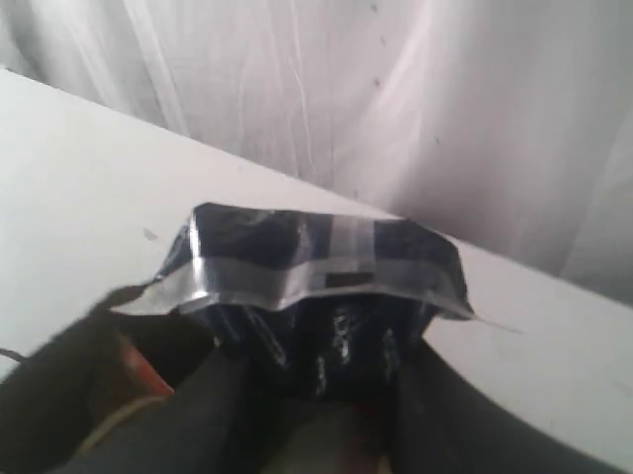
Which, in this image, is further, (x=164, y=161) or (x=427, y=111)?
(x=164, y=161)

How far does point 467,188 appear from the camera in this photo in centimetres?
73.9

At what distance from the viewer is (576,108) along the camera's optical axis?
1.897 feet

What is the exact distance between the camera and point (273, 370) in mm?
86

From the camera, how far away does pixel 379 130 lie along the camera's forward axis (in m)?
0.764

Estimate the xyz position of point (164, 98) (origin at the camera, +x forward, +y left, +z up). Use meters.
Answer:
(1.034, 0.317, 0.252)

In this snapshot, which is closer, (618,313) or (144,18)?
(618,313)

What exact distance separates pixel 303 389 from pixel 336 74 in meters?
0.706

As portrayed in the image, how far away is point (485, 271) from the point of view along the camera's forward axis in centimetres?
66.6

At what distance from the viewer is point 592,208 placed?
25.68 inches

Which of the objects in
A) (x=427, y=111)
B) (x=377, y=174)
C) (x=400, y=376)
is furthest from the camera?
(x=377, y=174)

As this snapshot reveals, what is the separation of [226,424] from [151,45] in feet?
3.297

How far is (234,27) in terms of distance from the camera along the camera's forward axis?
798mm

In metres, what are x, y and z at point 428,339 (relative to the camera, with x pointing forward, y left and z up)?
(0.601, -0.140, -0.150)

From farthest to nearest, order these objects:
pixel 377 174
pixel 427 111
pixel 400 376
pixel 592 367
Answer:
pixel 377 174 → pixel 427 111 → pixel 592 367 → pixel 400 376

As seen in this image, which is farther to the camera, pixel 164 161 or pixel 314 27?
pixel 164 161

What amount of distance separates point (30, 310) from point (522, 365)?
0.625 meters

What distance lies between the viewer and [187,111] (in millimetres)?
1014

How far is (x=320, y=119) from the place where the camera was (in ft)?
2.686

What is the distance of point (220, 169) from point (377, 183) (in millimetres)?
270

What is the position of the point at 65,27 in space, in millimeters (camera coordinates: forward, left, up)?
(1093, 553, 423)

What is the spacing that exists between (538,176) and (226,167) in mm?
487

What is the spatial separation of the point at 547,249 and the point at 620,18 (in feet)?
1.140
